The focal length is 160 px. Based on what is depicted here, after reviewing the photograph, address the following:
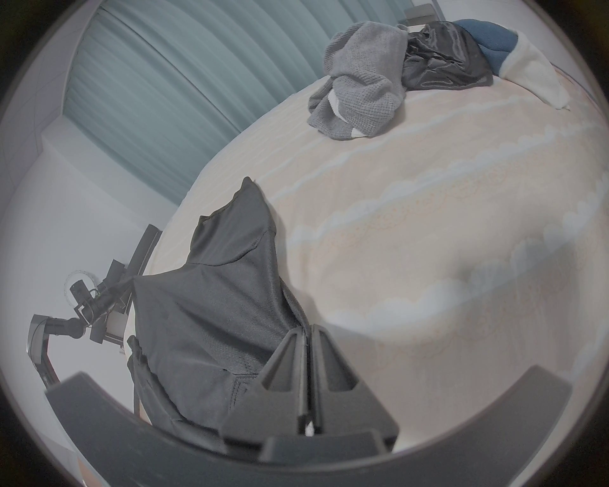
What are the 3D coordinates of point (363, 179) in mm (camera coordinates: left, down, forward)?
(-52, -56, 132)

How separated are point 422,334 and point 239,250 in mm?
168

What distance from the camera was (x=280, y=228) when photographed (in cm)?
15.9

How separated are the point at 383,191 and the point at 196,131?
5.968 feet

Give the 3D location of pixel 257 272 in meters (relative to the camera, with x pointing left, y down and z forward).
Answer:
(0.040, 0.025, 0.138)

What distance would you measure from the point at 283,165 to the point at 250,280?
0.572ft

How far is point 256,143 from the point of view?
1.457 feet

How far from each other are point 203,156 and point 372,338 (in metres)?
1.970

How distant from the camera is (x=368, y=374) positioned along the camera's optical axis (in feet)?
0.224

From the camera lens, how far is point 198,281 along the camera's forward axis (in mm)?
189

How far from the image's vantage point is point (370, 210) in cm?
11.5

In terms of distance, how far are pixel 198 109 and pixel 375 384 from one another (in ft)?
5.936

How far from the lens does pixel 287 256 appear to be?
0.451ft

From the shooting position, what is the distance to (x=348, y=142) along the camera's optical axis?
6.74 inches

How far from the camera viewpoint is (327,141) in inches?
7.78

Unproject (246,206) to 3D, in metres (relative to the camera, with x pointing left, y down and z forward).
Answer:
(0.077, -0.051, 0.211)

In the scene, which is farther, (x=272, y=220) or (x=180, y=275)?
(x=180, y=275)

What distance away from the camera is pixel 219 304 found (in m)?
0.144

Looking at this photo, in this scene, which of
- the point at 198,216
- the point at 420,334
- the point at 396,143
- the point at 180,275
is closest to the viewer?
the point at 420,334

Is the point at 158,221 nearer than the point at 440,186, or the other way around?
the point at 440,186

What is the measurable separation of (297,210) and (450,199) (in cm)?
12.7

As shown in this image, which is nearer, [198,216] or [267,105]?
[198,216]

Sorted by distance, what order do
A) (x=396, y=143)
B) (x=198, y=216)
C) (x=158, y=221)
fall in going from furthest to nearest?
(x=158, y=221)
(x=198, y=216)
(x=396, y=143)
